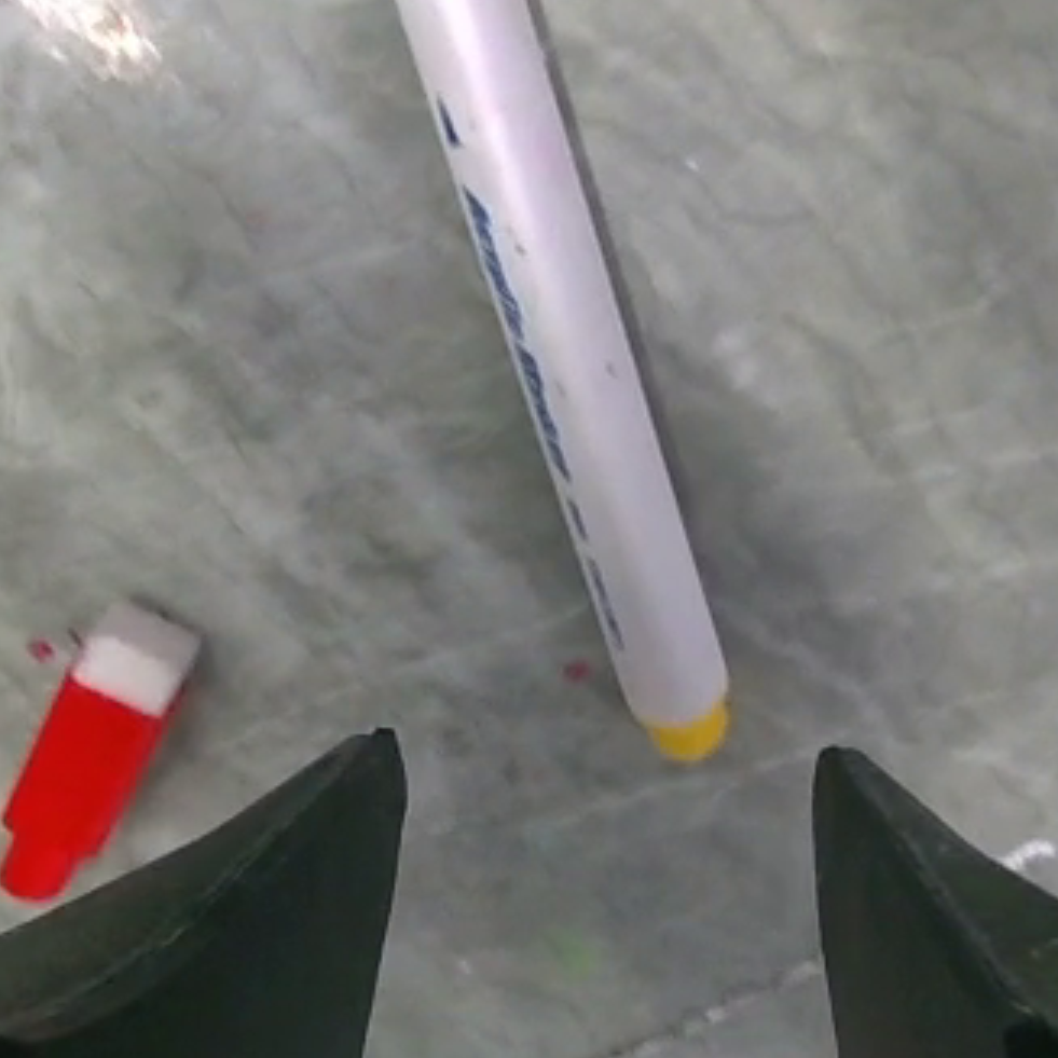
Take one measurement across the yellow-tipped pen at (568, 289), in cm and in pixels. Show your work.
True span ~ 1.3 cm
Edge pixels: (495, 311), (613, 276)
Apparent span = sqrt((613 - 495)**2 + (311 - 276)**2) = 123 px
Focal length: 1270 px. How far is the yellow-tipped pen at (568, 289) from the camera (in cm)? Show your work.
Distance from the camera = focal length * true span / apparent span = 1270 * 1.3 / 123 = 13.4 cm
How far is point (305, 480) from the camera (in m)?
0.152
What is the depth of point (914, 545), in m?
0.161
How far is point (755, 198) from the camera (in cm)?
14.2
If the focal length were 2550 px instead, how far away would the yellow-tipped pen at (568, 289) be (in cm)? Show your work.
Distance from the camera = focal length * true span / apparent span = 2550 * 1.3 / 123 = 27.0 cm
